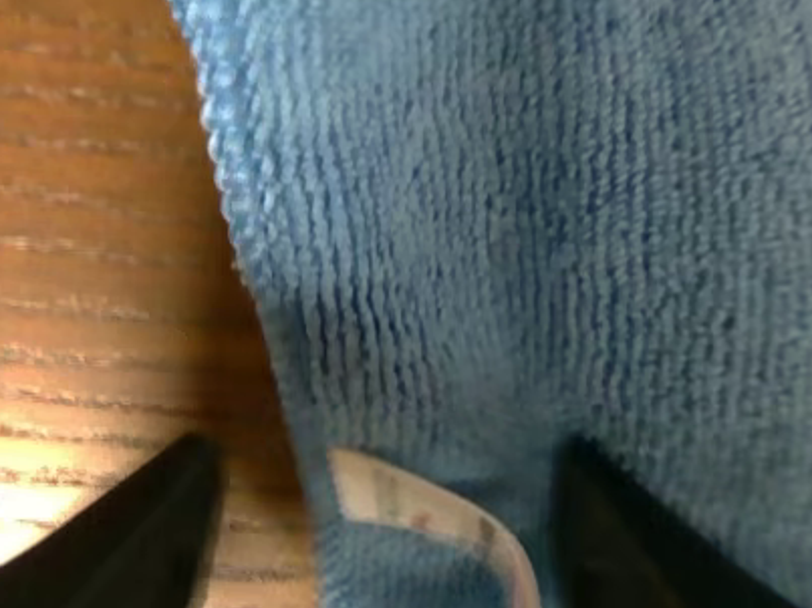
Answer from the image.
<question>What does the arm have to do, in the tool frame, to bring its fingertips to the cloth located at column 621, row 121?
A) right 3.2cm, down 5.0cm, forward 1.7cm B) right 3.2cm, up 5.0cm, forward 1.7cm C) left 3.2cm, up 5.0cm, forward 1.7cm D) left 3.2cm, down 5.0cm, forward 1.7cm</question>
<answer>B) right 3.2cm, up 5.0cm, forward 1.7cm</answer>
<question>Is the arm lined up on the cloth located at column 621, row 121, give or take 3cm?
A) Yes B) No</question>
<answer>B) No</answer>
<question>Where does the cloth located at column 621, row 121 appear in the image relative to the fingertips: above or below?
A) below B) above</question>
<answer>B) above</answer>
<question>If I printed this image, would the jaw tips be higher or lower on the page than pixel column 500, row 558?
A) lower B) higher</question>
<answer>B) higher</answer>
